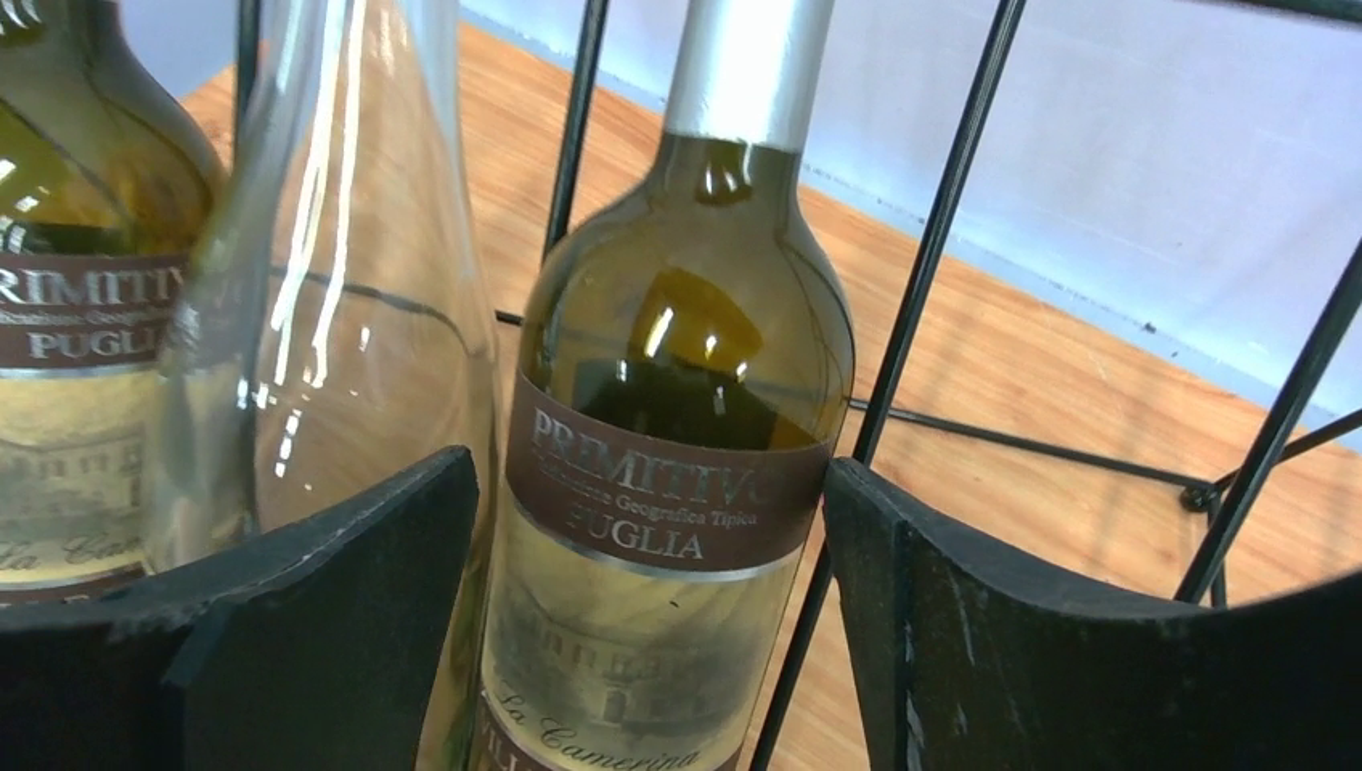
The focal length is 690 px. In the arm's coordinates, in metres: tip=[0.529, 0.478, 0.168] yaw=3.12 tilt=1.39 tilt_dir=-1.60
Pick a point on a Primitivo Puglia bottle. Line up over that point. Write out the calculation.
Primitivo Puglia bottle: pixel (688, 362)
Spot straight below the gripper: (646, 464)
Gap right in the image ≈ 0.007 m
Gap up in the image ≈ 0.001 m
Image right, in the arm's axes = (cos(yaw), sin(yaw)) = (cos(3.12), sin(3.12)) = (-1.000, 0.022)
Image up, in the arm's axes = (-sin(yaw), cos(yaw)) = (-0.022, -1.000)
Move = gap right * image right + gap up * image up = 0.007 * (-1.000, 0.022) + 0.001 * (-0.022, -1.000) = (-0.007, -0.001) m
Target = tip + move = (0.529, 0.478) + (-0.007, -0.001) = (0.522, 0.477) m
Distance to move = sqrt((-0.007)^2 + (-0.001)^2) = 0.007 m
Lined up before the move (within 0.02 m)? 0.007 < 0.02, so yes
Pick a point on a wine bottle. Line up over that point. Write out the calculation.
Wine bottle: pixel (111, 169)
Spot straight below the gripper: (646, 464)
Gap right in the image ≈ -0.124 m
Gap up in the image ≈ 0.061 m
Image right, in the arm's axes = (cos(yaw), sin(yaw)) = (cos(3.12), sin(3.12)) = (-1.000, 0.022)
Image up, in the arm's axes = (-sin(yaw), cos(yaw)) = (-0.022, -1.000)
Move = gap right * image right + gap up * image up = -0.124 * (-1.000, 0.022) + 0.061 * (-0.022, -1.000) = (0.123, -0.064) m
Target = tip + move = (0.529, 0.478) + (0.123, -0.064) = (0.652, 0.414) m
Distance to move = sqrt(0.123^2 + (-0.064)^2) = 0.139 m
Lined up before the move (within 0.02 m)? 0.139 >= 0.02, so no
